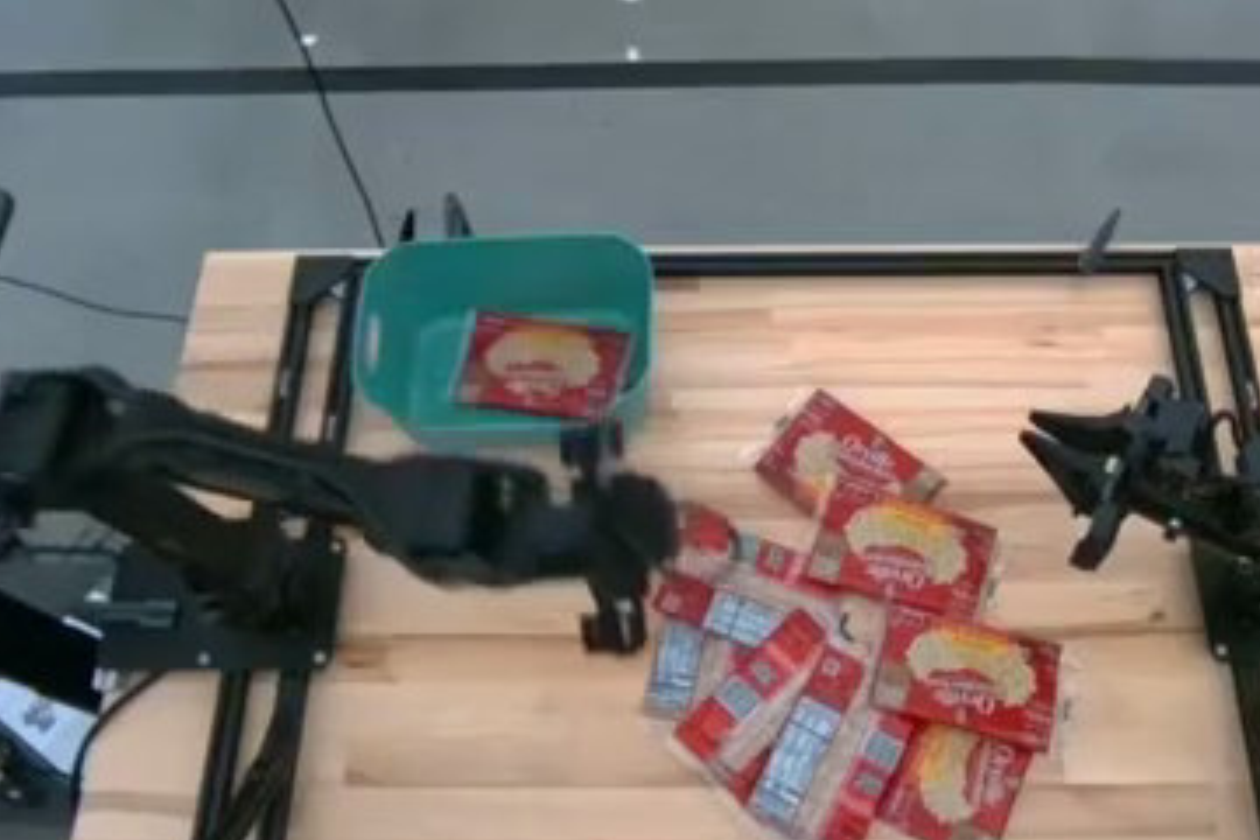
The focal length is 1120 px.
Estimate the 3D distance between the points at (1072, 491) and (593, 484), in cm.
38.5
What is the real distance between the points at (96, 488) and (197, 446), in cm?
6.7
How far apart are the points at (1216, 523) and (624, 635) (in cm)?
46.3
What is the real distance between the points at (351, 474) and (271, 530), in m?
0.240
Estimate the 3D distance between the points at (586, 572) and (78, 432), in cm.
32.3
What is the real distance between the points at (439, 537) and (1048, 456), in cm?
48.0
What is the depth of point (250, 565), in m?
0.887
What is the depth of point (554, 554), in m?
0.742
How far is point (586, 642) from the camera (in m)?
0.872
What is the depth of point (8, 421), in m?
0.667
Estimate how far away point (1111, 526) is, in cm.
82.8
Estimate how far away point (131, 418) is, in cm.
65.6
